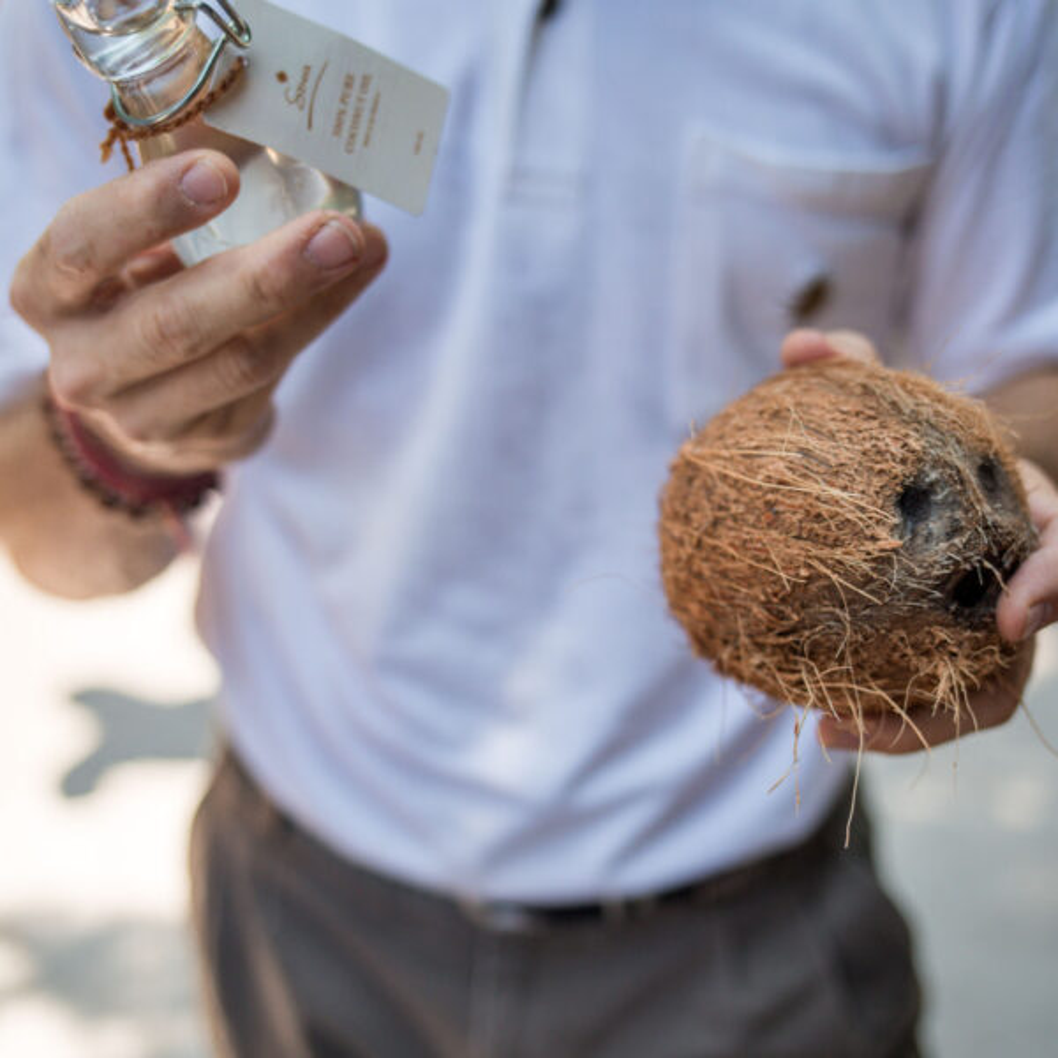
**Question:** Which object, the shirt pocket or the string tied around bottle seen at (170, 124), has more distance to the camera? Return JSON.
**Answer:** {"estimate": "shirt pocket"}

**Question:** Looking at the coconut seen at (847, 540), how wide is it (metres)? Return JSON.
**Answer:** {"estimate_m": 0.118}

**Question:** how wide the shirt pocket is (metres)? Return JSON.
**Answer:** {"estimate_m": 0.115}

